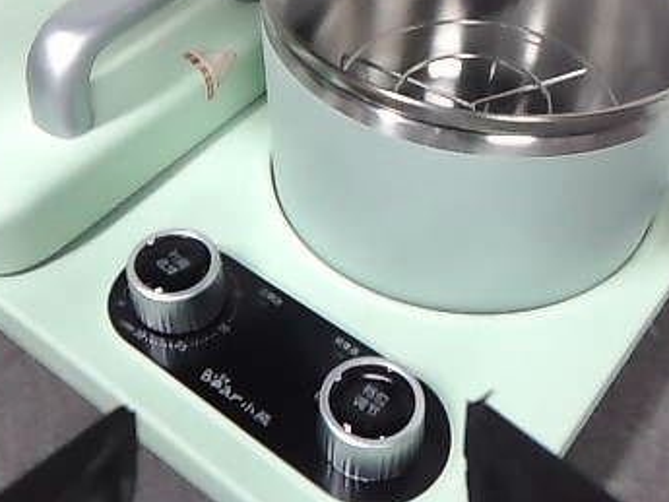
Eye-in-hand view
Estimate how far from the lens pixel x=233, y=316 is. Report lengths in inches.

12

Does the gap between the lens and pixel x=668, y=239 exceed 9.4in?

yes

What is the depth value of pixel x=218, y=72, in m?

0.35

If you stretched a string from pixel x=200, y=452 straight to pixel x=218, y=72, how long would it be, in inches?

6

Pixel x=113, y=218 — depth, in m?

0.34

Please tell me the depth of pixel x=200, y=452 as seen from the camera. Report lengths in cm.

28

